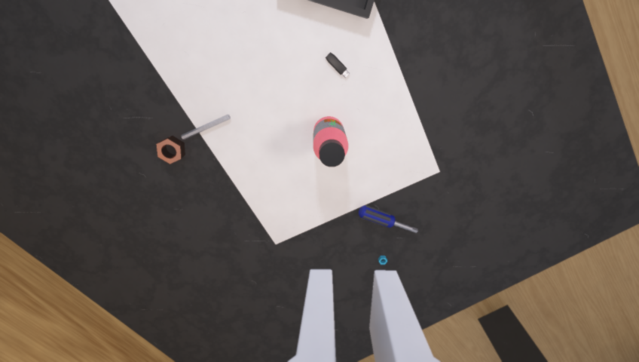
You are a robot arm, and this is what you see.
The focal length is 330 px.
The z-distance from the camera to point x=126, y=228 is 20.7 inches.
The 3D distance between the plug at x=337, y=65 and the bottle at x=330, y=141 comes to 4.6 inches.
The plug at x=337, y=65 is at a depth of 16.6 inches.
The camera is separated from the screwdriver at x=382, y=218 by 19.7 inches.
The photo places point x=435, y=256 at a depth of 21.9 inches.
